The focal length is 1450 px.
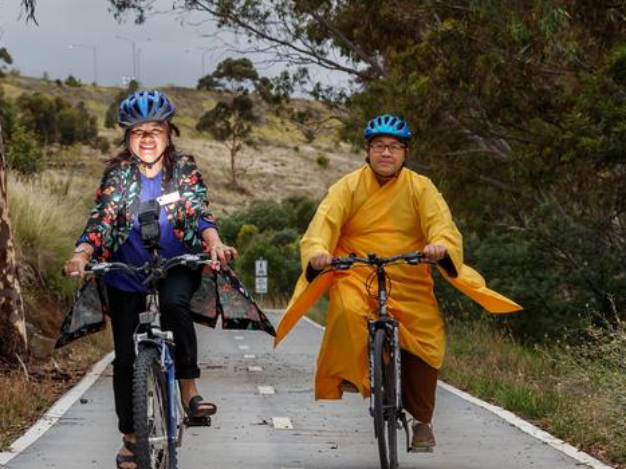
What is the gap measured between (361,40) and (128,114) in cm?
2155

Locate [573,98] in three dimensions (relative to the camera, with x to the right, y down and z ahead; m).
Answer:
(3.85, -2.01, 21.51)

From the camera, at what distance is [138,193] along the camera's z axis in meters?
7.25

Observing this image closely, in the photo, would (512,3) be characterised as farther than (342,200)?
Yes

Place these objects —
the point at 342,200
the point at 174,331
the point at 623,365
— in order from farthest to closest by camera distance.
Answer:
the point at 623,365
the point at 342,200
the point at 174,331

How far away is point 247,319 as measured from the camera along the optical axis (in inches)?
287

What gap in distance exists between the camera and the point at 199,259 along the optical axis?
22.3 ft

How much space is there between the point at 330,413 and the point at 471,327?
39.4ft

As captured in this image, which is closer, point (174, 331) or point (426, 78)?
point (174, 331)

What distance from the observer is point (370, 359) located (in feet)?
26.4

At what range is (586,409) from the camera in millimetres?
10827

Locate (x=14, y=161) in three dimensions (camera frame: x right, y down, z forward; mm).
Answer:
(-7317, -1789, 35213)

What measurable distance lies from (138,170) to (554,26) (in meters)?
10.6

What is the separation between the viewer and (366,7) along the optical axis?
2612 centimetres

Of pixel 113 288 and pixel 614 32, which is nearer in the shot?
pixel 113 288

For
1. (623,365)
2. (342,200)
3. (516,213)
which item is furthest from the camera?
(516,213)

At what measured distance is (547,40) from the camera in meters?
19.9

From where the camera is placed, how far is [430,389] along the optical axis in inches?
339

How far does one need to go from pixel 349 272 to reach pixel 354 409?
419 cm

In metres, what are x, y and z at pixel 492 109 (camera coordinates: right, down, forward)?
(2.98, -2.08, 24.09)

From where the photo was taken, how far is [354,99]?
100 feet

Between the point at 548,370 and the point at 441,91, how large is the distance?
32.0 ft

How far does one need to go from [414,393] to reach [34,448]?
263cm
